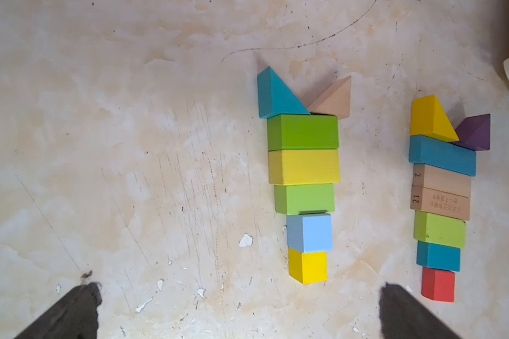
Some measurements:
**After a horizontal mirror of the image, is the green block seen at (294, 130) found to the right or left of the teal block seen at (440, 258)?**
right

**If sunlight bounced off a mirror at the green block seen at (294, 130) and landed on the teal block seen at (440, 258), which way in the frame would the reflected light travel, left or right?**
right

